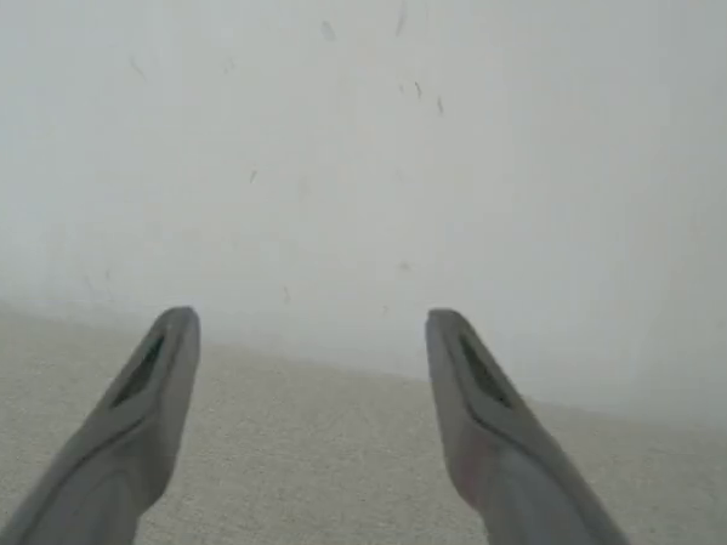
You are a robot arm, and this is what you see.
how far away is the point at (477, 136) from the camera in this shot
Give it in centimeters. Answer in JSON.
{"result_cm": 50.9}

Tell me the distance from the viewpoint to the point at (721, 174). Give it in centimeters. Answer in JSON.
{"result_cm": 47.4}

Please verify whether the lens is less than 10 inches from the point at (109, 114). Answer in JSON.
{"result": false}

